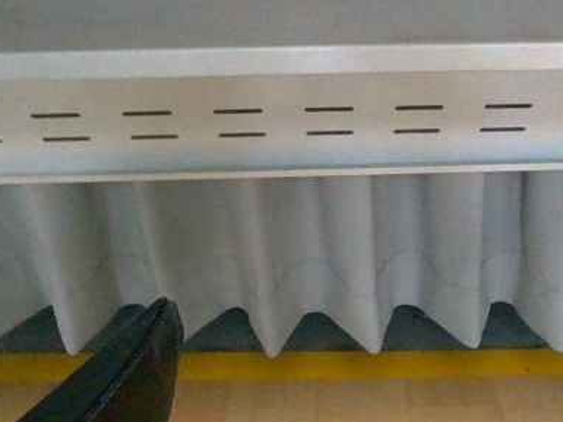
[INFO] the spot at pixel [503, 399] range from camera (centimeters): 76
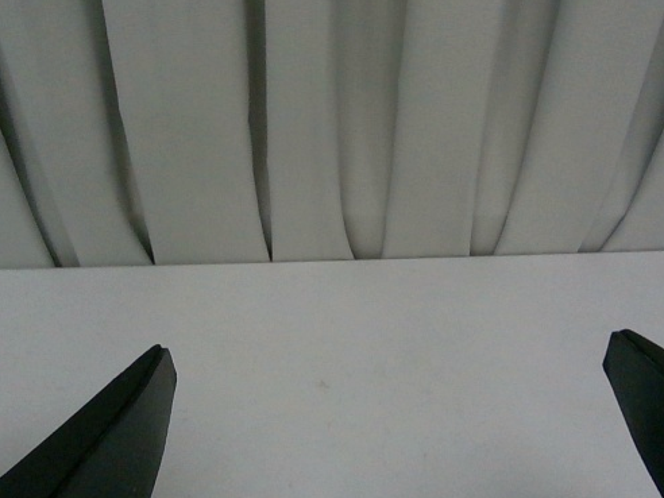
[INFO] the spot at pixel [153, 263] range from camera (centimeters): 60
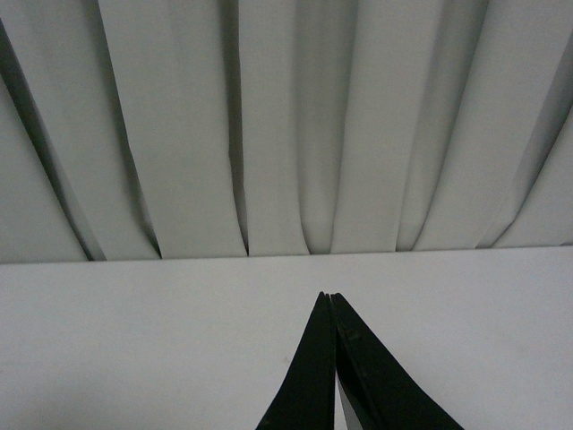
[INFO] the spot at pixel [458, 159] range from camera (centimeters): 44
